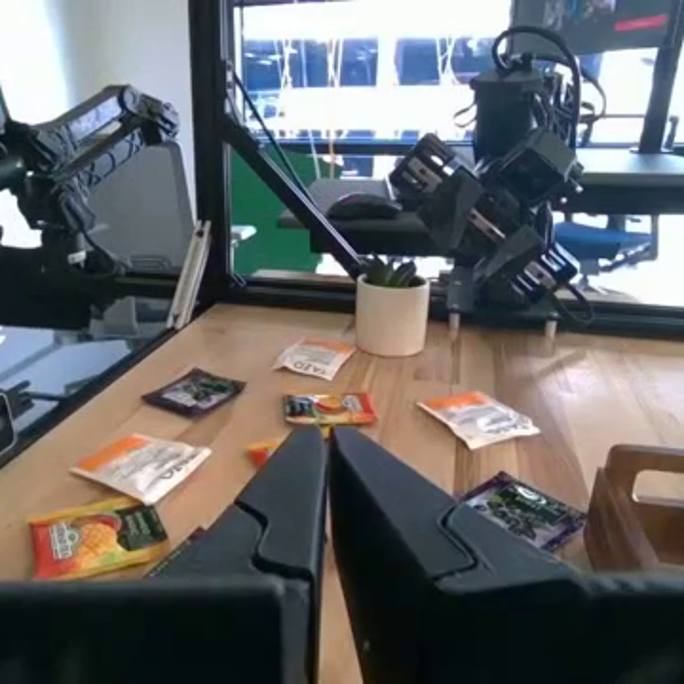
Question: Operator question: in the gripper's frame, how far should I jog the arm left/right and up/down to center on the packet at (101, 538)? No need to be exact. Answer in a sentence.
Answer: To line the gripper up with the packet at (101, 538) in its own frame, it should move 12 centimeters left and 18 centimeters down.

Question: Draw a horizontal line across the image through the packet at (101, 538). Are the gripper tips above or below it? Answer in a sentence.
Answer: In the image, the gripper tips are above the packet at (101, 538).

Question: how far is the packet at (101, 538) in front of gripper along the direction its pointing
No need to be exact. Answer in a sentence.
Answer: Projected onto the approach axis, the distance from the fingertips to the packet at (101, 538) comes to 21 centimeters.

